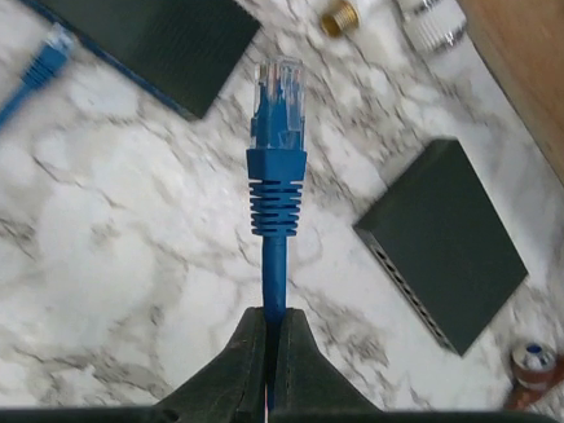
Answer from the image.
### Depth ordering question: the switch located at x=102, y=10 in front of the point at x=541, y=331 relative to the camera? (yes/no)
Yes.

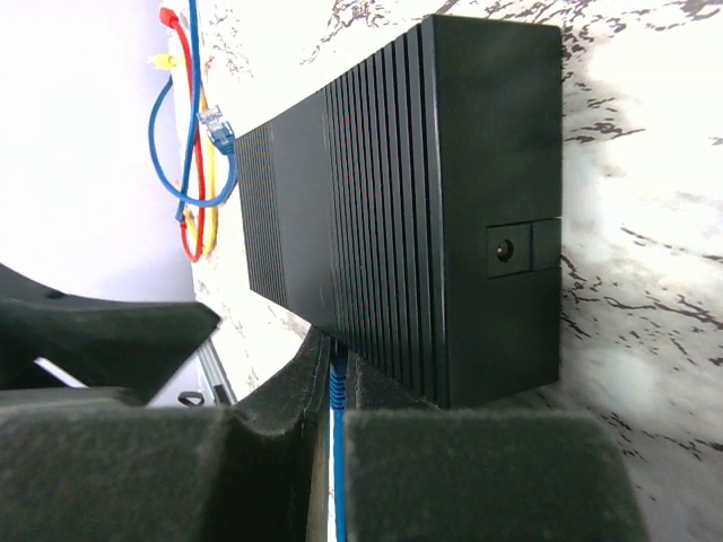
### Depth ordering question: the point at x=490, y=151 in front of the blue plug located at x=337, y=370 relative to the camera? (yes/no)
Yes.

